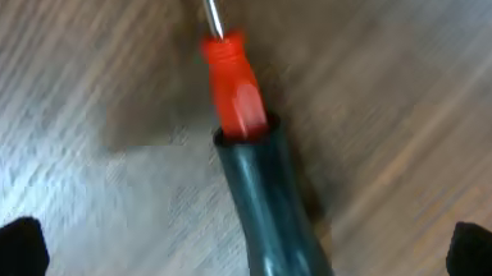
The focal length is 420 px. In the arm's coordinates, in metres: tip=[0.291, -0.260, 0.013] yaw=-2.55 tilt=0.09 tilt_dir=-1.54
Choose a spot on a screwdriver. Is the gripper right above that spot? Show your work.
Screwdriver: at (256, 166)
Going straight down, the gripper lands at: (243, 212)
Offset right in the image ~ 0.003 m
Offset up in the image ~ 0.014 m
Image right, in the arm's axes = (cos(yaw), sin(yaw)) = (cos(-2.55), sin(-2.55)) = (-0.830, -0.558)
Image up, in the arm's axes = (-sin(yaw), cos(yaw)) = (0.558, -0.830)
Move = offset right * image right + offset up * image up = 0.003 * (-0.830, -0.558) + 0.014 * (0.558, -0.830) = (0.005, -0.013) m
Goal = tip + move = (0.291, -0.260) + (0.005, -0.013) = (0.296, -0.273) m
Length of the move = sqrt(0.005**2 + (-0.013)**2) = 0.014 m
Lined up (within 0.02 m)? 0.014 < 0.02, so yes
